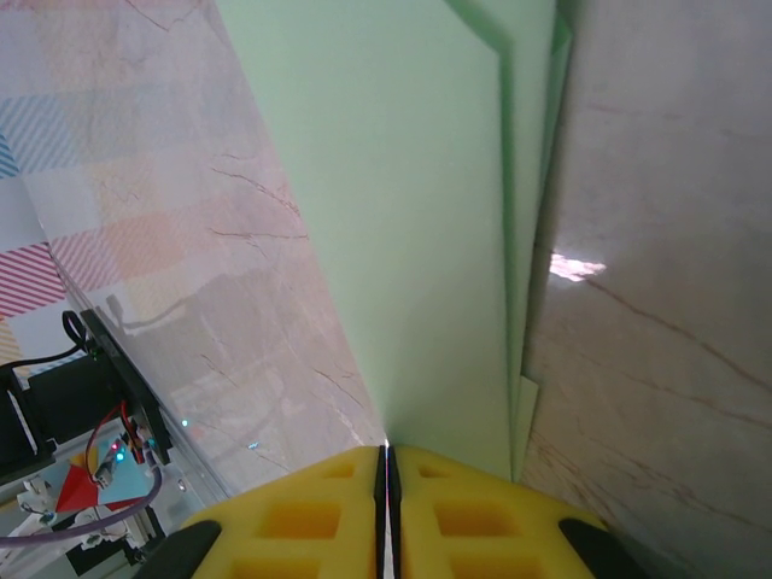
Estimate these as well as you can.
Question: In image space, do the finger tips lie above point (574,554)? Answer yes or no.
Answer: Yes.

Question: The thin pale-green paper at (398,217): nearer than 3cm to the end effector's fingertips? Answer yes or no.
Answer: No.

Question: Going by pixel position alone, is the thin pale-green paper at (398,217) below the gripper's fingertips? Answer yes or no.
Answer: No.

